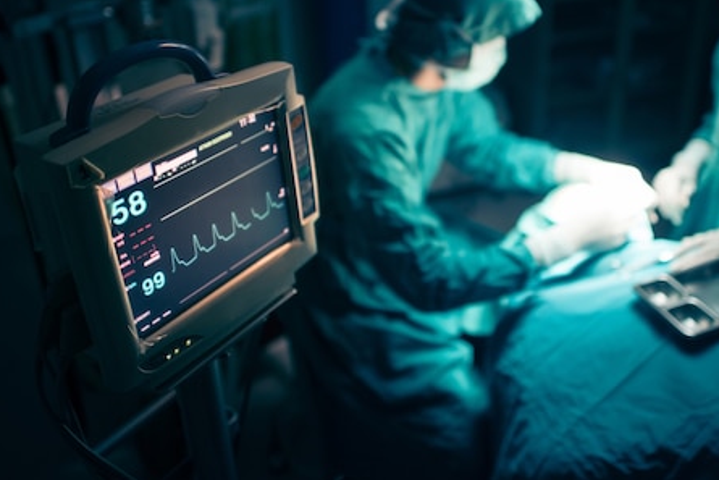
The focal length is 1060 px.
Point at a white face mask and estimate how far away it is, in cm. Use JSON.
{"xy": [479, 67], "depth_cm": 182.9}
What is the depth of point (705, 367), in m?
1.485
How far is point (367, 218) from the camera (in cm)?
167.7
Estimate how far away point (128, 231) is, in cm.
119.1
